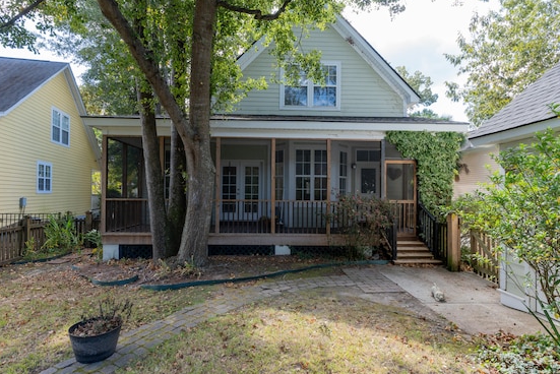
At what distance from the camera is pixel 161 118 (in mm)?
8440

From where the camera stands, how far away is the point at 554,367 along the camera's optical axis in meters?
3.21

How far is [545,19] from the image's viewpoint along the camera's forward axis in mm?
14964

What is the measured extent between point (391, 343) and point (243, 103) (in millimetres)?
9139

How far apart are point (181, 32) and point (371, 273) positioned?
7.34 metres

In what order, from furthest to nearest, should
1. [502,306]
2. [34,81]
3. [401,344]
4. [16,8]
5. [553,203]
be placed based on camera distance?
[34,81], [16,8], [502,306], [401,344], [553,203]

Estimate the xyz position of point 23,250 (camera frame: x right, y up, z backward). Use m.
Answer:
(-7.35, -1.82, -8.33)

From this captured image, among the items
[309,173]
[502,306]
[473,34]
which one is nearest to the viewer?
[502,306]

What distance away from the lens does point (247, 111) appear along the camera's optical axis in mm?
10987

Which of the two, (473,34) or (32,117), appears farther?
(473,34)

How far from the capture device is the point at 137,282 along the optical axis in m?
6.35

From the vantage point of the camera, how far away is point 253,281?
6.62 metres

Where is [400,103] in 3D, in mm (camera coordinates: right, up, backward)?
(4469, 3114, -11417)

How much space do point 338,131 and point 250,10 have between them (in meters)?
3.91

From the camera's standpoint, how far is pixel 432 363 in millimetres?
3507

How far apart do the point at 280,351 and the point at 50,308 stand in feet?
13.5

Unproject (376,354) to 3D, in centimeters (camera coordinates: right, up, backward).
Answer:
(114, -199, -364)

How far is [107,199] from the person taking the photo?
8.22m

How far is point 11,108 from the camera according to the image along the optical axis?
1097 cm

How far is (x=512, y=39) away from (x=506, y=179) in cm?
1788

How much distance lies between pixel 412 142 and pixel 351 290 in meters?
5.38

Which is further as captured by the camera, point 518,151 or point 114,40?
point 114,40
